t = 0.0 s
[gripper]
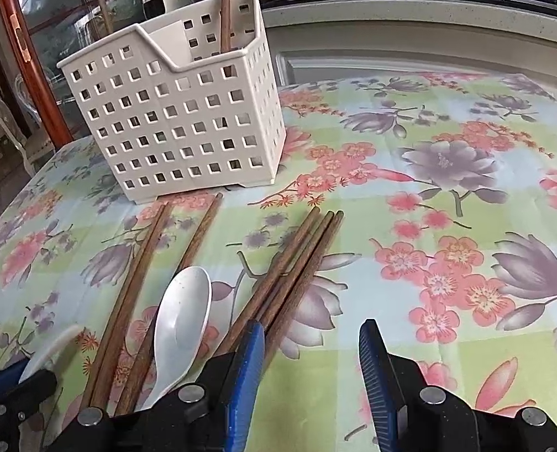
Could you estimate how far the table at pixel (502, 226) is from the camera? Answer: I'd estimate 18.1cm.
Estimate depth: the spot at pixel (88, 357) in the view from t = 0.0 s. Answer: It's roughly 17.9cm from the lens.
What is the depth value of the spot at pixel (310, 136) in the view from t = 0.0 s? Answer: Around 31.5cm.
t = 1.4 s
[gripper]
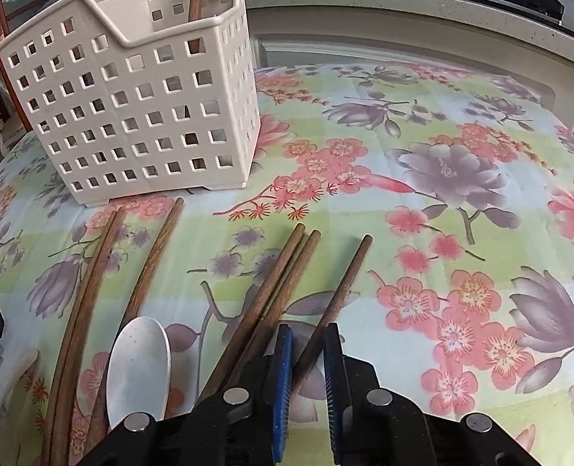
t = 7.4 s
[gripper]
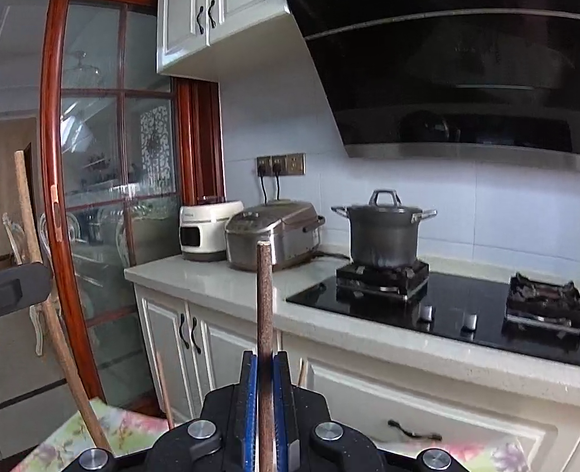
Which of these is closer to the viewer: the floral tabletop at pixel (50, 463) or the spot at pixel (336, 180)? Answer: I'd say the floral tabletop at pixel (50, 463).
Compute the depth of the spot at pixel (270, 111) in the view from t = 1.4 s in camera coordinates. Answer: I'd estimate 27.7cm.
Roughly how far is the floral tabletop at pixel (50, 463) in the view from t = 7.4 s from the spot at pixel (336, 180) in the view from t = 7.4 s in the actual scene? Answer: approx 124.0cm
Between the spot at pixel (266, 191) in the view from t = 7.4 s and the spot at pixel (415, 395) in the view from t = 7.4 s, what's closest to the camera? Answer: I'd say the spot at pixel (415, 395) in the view from t = 7.4 s.
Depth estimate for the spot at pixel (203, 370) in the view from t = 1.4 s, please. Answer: Around 12.5cm.
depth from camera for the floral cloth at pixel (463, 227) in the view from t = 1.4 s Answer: The depth is 16.2cm.
